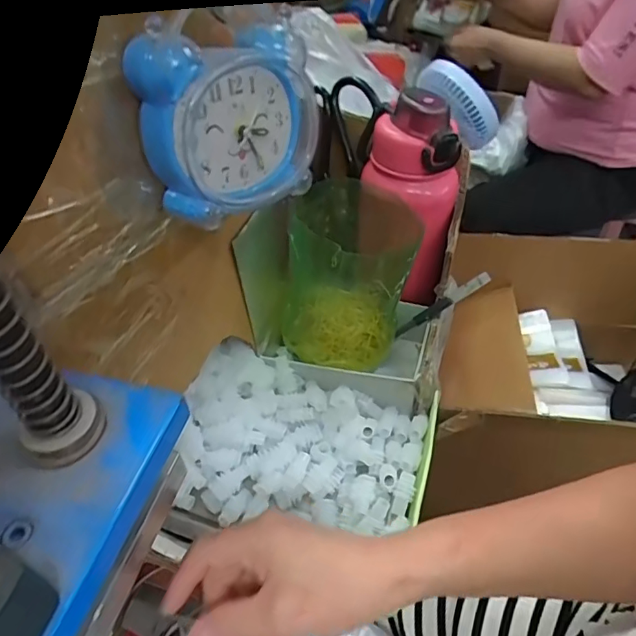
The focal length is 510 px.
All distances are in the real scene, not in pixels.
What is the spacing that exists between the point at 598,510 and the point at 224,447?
270mm

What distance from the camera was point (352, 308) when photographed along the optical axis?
49.3cm

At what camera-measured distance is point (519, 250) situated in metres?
1.048

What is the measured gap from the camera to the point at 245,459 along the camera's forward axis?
1.369ft

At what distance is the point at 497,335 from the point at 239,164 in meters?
0.837

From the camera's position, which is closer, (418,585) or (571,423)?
(418,585)

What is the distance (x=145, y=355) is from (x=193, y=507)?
0.494 feet

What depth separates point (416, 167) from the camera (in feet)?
1.398

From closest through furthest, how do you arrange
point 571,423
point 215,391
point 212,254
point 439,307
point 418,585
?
1. point 418,585
2. point 212,254
3. point 215,391
4. point 439,307
5. point 571,423

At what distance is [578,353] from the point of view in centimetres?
113.3

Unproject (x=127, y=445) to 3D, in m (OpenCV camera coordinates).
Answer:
(-0.076, 0.051, 0.202)

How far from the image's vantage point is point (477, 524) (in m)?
0.311

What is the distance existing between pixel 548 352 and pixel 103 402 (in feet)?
3.535

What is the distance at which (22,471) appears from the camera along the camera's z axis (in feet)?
0.643

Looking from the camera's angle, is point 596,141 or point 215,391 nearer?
point 215,391

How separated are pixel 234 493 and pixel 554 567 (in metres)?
0.232

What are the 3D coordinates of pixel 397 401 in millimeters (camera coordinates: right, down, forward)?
(69, 73, 445)

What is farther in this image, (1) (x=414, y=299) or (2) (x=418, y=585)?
(1) (x=414, y=299)

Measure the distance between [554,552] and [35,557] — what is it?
275mm

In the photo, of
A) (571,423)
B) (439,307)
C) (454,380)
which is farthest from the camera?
(454,380)

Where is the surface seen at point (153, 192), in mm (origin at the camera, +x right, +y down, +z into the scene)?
(-91, -70, 284)

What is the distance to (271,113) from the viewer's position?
0.964ft

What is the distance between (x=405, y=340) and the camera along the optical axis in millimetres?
531
